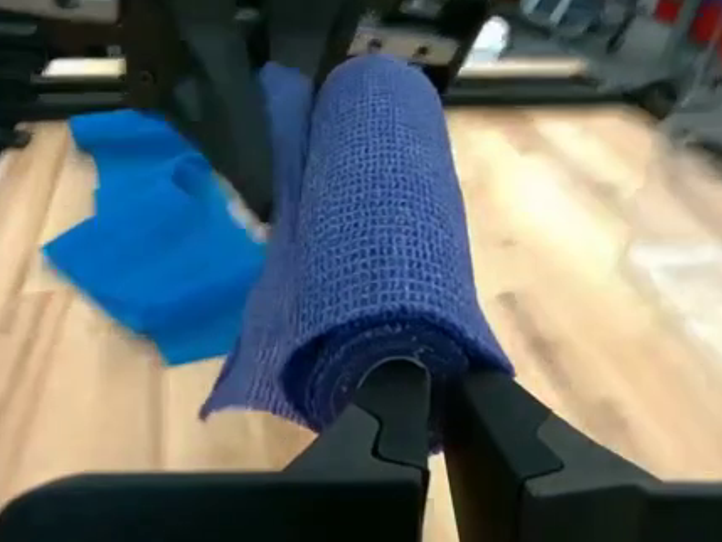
The distance from the camera to point <435, 278> is 9.3 cm.
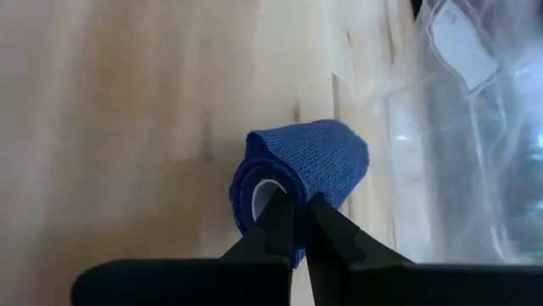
The distance from the camera to point <182, 116> is 12.0 cm.
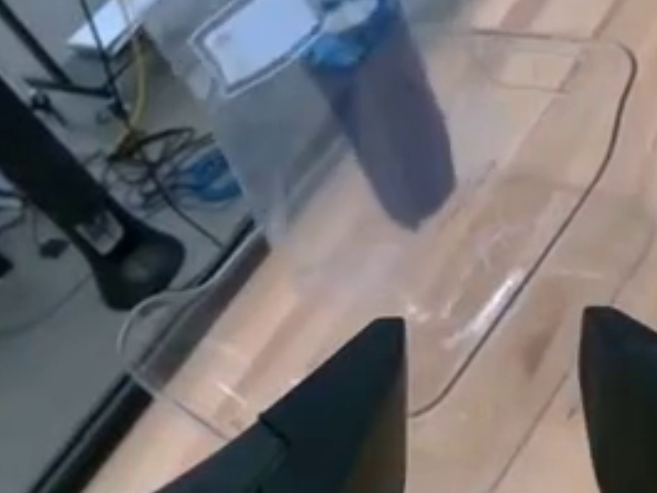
The distance from the camera to point <120, 61> is 321.9 cm.
